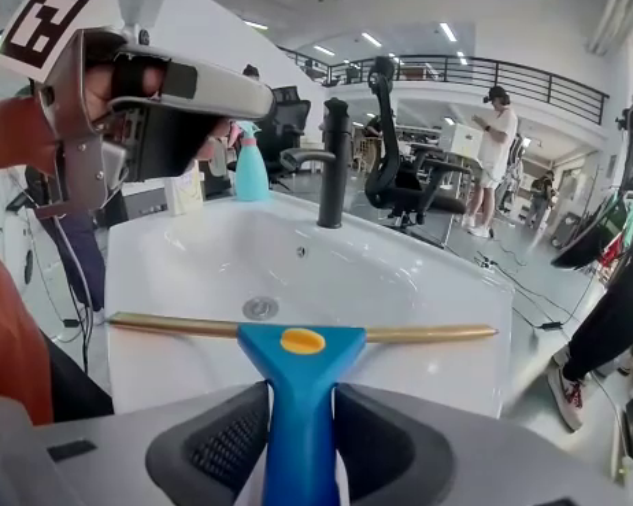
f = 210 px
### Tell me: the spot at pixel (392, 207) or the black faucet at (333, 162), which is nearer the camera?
The black faucet at (333, 162)

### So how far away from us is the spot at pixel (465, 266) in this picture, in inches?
About 10.8 in

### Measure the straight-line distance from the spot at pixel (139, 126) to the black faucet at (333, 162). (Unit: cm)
About 26.8 cm

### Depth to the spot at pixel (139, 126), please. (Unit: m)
About 0.107 m

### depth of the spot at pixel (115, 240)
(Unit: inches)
About 11.0 in

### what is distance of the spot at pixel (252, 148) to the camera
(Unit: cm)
About 47.1 cm

